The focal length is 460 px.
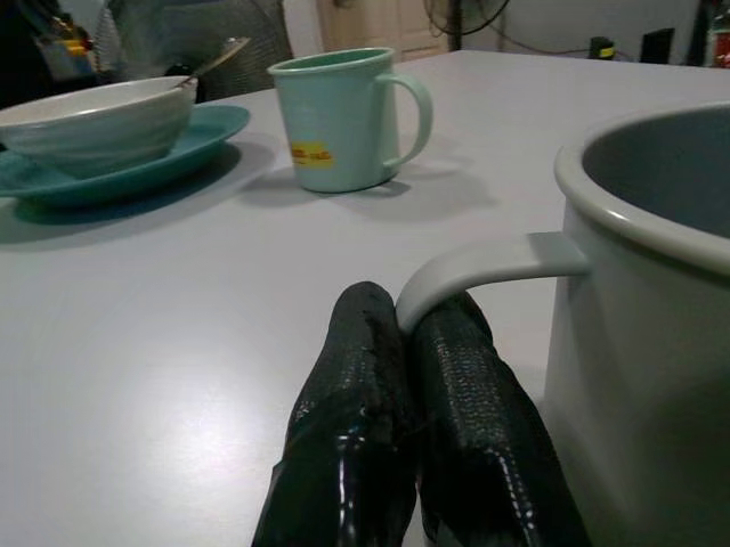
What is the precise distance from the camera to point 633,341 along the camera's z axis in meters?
0.079

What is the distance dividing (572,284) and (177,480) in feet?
0.370

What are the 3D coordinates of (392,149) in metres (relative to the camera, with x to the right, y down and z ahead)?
(0.018, -0.078, 0.301)

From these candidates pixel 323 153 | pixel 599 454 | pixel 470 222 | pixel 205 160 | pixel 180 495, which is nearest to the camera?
pixel 599 454

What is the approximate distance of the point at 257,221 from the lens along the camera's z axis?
0.882ft

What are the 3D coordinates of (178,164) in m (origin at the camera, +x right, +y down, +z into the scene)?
(-0.134, -0.076, 0.332)

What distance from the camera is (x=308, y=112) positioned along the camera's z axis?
0.268 m

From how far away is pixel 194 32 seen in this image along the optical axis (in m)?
0.854

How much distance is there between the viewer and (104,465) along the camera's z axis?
0.133 meters

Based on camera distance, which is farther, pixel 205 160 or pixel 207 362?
pixel 205 160

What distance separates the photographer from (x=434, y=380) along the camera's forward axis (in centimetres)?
6.9

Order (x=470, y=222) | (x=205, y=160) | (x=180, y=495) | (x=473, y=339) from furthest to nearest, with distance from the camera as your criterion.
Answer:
(x=205, y=160) > (x=470, y=222) > (x=180, y=495) > (x=473, y=339)

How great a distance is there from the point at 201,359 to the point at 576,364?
0.128 m

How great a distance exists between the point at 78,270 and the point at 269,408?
16.5 cm

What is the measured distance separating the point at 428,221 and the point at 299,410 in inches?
7.32

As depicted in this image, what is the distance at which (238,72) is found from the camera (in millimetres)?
875

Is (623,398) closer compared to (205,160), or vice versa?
(623,398)

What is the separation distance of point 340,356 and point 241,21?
93.1cm

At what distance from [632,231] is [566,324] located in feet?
0.091

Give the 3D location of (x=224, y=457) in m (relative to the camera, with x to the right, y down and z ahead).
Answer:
(-0.040, 0.053, 0.131)

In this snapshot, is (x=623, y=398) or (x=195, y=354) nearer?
(x=623, y=398)

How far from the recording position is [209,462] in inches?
5.13

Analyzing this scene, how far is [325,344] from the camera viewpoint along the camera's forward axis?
0.240ft
